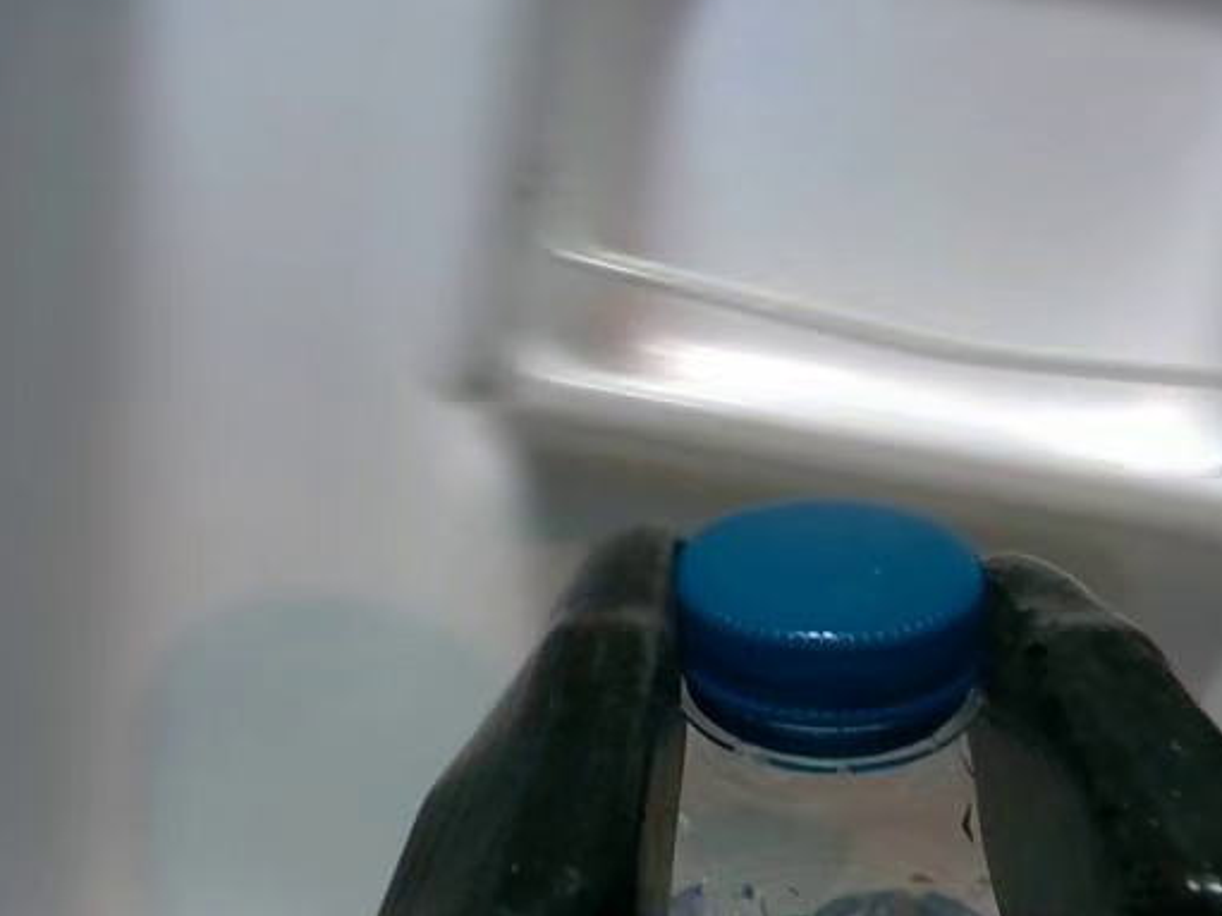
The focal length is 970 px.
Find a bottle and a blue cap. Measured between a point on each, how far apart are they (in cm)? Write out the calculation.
Bottle: at (819, 761), depth ~ 8.1 cm
Blue cap: at (828, 613), depth ~ 8.0 cm
Difference in the image plane ~ 1.3 cm
Depth difference = 8.1 - 8.0 = 0.1 cm
Straight-line distance = sqrt(difference in the image plane**2 + depth difference**2) = sqrt(1.3**2 + 0.1**2) = 1.3 cm
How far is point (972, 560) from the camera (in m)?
0.09
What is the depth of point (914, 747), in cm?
8.3
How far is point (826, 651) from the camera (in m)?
0.08
